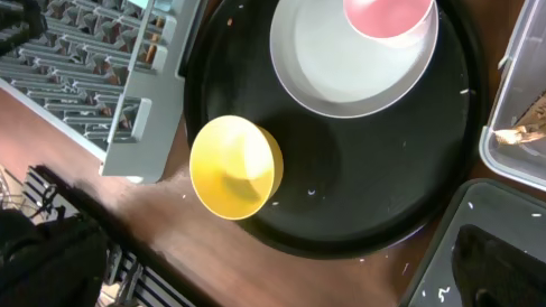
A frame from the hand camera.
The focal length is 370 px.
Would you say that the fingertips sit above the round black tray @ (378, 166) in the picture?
No.
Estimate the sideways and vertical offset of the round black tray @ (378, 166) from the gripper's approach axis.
Right by 10.7 cm, then down by 14.8 cm.
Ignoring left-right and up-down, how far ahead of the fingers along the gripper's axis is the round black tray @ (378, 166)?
25.9 cm.
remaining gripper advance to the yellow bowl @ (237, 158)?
32.8 cm.
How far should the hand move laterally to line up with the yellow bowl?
Left by 5.4 cm.
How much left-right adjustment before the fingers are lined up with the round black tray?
Right by 10.7 cm.
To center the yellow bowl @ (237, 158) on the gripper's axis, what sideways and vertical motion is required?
Left by 5.4 cm, then down by 18.2 cm.
